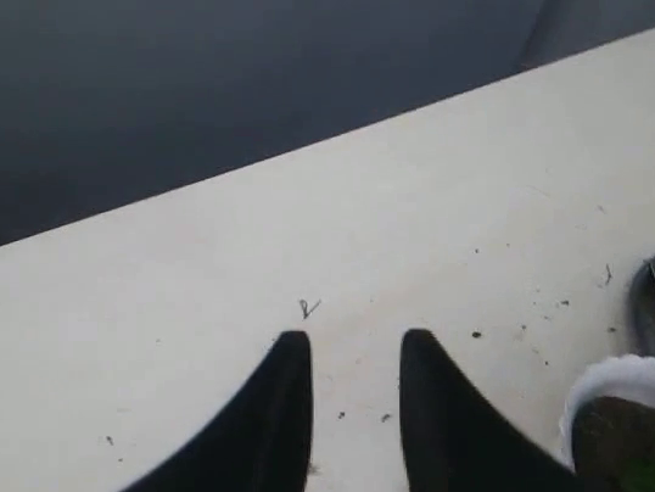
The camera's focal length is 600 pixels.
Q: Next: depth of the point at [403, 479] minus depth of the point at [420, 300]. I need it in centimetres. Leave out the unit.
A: -7.8
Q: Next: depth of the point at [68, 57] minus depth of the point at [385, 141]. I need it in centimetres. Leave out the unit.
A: 9.8
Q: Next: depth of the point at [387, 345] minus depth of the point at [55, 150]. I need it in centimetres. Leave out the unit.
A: -30.4
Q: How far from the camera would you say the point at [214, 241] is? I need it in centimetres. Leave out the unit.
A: 46.6
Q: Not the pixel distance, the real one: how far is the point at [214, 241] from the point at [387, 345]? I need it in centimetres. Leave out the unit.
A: 15.3
